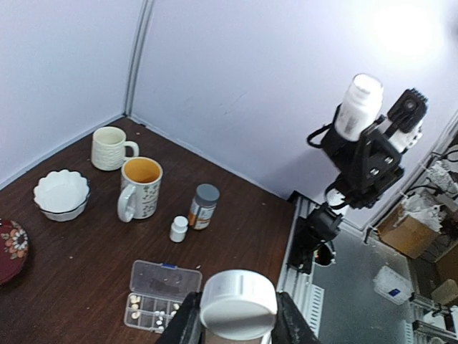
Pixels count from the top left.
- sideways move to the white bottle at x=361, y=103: right: 3.9 in
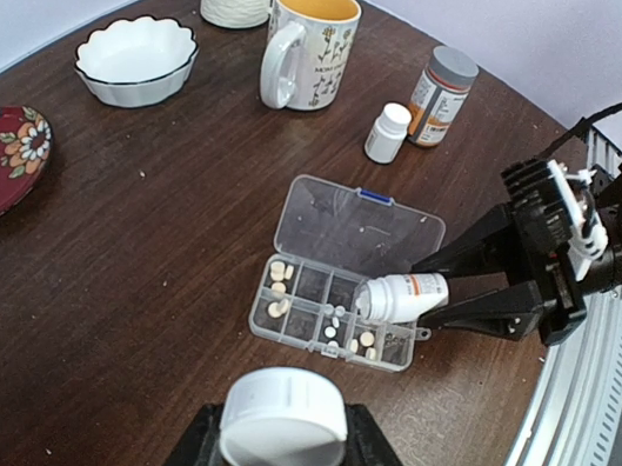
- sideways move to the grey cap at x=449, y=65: right: 6.4 in
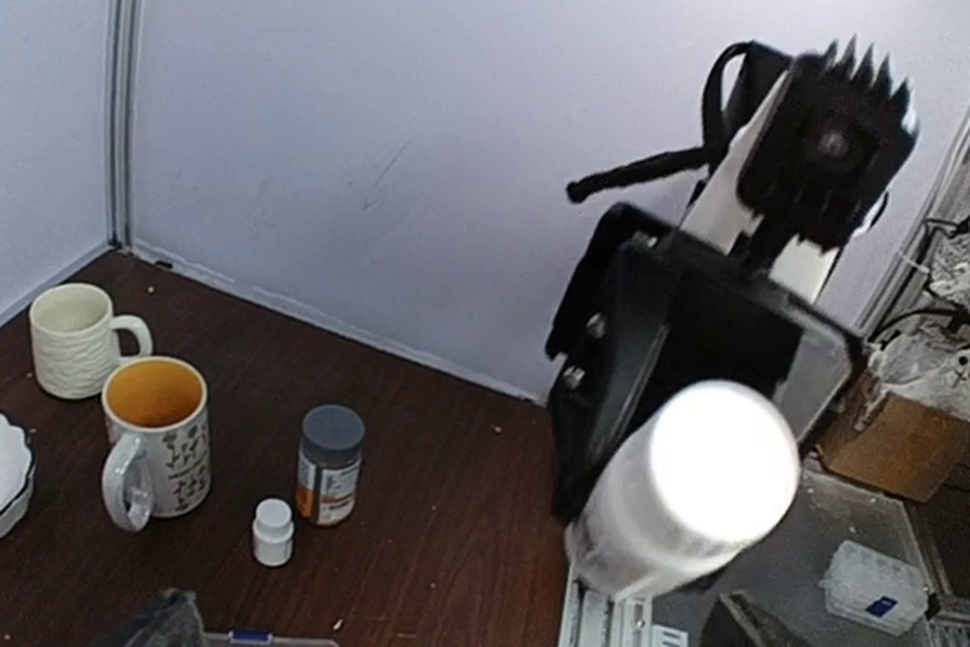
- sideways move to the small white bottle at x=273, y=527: left: 5.6 in
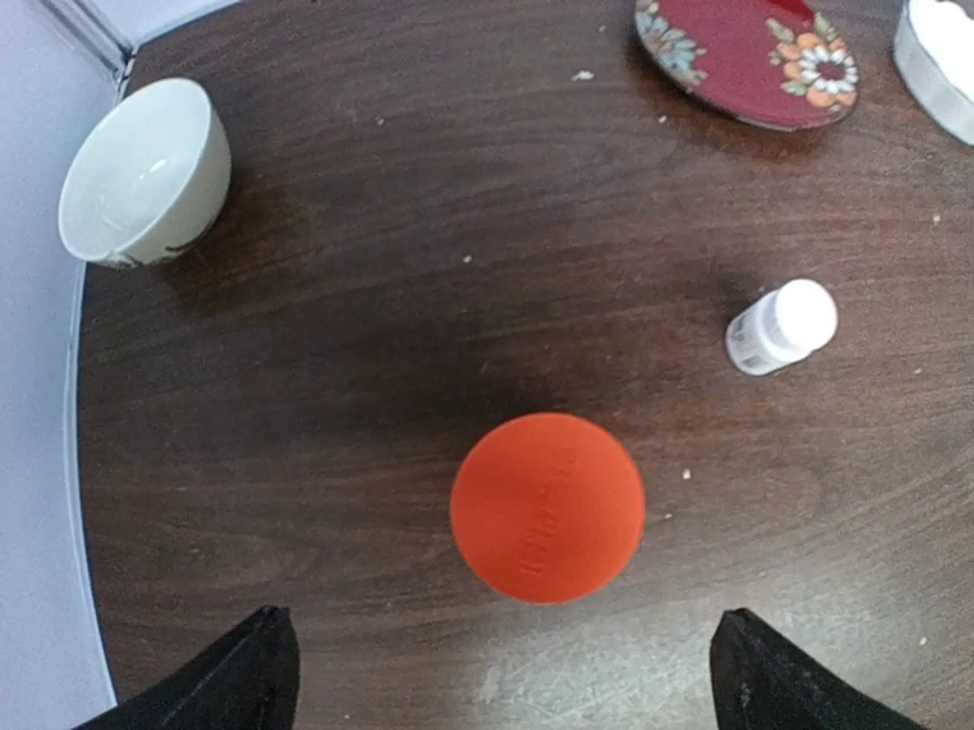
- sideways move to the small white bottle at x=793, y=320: right: 4.5 in
